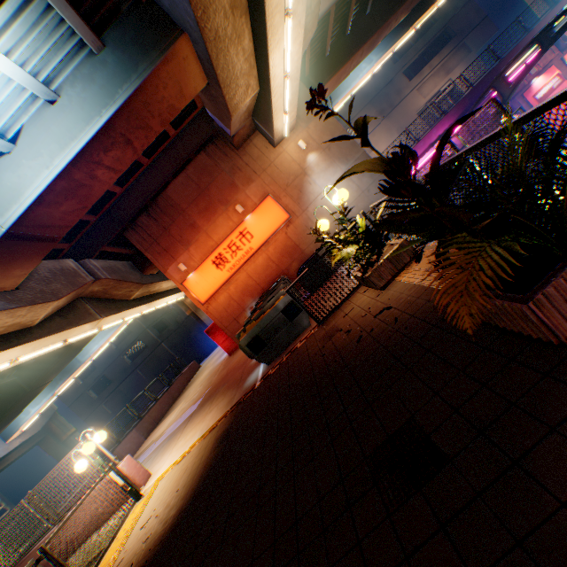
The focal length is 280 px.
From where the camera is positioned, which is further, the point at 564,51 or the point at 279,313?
the point at 564,51

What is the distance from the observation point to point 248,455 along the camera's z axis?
176 inches

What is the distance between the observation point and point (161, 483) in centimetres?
702

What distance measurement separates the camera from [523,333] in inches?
85.5

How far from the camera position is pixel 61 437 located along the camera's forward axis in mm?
30609

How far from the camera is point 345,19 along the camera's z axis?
16.9 meters

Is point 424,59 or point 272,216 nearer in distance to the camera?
point 272,216

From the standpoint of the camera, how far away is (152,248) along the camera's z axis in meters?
15.4

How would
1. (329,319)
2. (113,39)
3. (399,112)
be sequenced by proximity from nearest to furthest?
(329,319), (113,39), (399,112)

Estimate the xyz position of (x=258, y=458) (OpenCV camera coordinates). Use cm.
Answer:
(-37, 257, 416)

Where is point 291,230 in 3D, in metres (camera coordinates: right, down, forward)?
(0.45, -2.85, 15.31)

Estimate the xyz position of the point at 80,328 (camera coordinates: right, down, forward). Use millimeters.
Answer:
(-9503, 2091, 13250)

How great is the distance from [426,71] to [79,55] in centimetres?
4551

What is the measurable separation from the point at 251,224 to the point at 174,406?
496 inches

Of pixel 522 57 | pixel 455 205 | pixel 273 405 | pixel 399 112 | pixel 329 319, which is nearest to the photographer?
pixel 455 205

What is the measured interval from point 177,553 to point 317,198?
14352 millimetres

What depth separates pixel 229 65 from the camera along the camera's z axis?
8133 millimetres

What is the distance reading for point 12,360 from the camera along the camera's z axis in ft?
34.1

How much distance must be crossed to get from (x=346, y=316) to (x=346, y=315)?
46 mm

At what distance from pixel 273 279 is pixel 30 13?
12007mm

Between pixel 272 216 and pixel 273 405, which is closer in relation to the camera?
pixel 273 405

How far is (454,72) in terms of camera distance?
38.2 meters

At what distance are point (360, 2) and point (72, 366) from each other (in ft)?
112
